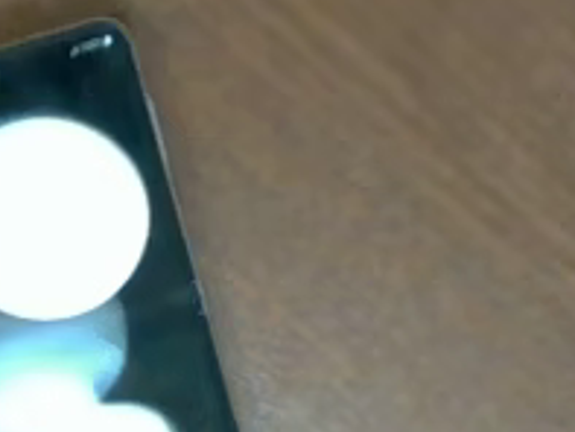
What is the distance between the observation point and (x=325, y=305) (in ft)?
0.97

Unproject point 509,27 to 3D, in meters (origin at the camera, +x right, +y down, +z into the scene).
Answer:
(0.066, -0.057, 0.296)

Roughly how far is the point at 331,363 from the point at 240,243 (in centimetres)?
5.0

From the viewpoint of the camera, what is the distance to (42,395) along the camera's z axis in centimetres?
26.9

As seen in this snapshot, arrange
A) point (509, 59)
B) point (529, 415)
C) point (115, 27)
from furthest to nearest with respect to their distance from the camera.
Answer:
point (529, 415), point (509, 59), point (115, 27)

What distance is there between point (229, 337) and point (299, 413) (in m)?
0.04

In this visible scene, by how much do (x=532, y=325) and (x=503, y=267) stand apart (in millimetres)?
24

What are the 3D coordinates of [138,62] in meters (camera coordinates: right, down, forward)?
(-0.042, -0.043, 0.264)

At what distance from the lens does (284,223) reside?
0.29m

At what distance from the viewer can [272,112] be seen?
279 mm

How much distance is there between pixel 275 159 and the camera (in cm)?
28.2

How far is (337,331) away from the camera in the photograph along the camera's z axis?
29.8 centimetres

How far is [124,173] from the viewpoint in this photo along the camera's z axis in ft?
0.86

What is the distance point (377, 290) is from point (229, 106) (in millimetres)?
75

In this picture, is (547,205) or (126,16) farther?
(547,205)

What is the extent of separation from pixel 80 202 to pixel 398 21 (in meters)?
0.11

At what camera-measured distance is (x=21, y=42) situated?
0.25 metres

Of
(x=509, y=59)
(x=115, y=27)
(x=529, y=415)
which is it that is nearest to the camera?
(x=115, y=27)

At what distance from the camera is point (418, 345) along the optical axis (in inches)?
12.09

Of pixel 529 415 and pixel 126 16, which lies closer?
pixel 126 16

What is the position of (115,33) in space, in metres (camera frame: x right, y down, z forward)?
(-0.047, -0.049, 0.256)

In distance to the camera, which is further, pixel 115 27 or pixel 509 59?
pixel 509 59

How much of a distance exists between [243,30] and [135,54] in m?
0.03
